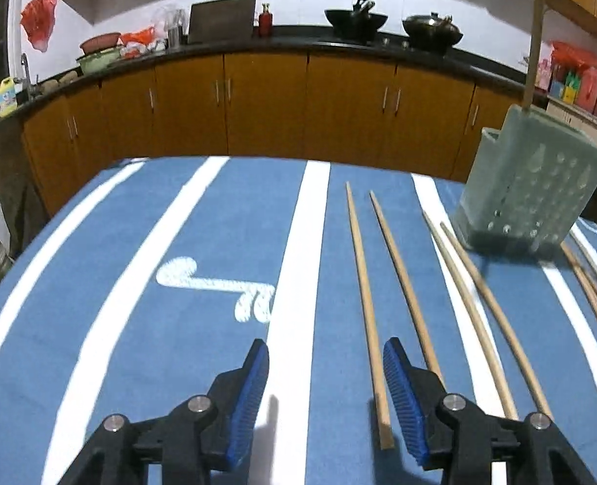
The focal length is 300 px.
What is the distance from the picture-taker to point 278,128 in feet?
4.397

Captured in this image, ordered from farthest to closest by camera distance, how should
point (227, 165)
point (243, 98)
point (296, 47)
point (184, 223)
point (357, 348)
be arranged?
1. point (243, 98)
2. point (296, 47)
3. point (227, 165)
4. point (184, 223)
5. point (357, 348)

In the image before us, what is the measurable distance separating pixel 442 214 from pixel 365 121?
3.665 feet

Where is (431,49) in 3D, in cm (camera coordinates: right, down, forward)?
(63.1, -99.7, 117.0)

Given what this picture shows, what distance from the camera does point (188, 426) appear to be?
0.211 ft

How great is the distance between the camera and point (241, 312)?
0.192 metres

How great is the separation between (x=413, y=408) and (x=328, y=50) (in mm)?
1332

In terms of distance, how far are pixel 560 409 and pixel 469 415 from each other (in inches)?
6.18

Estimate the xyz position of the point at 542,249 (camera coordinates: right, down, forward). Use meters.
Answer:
(0.255, 0.000, 0.238)

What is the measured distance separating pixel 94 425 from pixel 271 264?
171 mm

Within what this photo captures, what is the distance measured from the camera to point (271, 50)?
110.0 centimetres

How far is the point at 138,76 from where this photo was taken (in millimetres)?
1189

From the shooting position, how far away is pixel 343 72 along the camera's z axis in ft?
3.723

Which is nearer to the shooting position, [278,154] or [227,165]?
[227,165]

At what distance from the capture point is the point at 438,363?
0.161 metres

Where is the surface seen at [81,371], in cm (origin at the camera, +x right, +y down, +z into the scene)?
(-14.7, 7.9, 14.6)

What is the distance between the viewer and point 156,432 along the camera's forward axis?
6.6 cm

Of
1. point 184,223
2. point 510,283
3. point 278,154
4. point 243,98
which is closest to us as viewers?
point 510,283

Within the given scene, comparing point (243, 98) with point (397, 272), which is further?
point (243, 98)

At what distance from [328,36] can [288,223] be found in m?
1.599

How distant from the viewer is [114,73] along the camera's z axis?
46.23 inches

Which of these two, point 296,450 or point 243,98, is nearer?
point 296,450

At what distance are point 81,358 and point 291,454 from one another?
0.151 meters
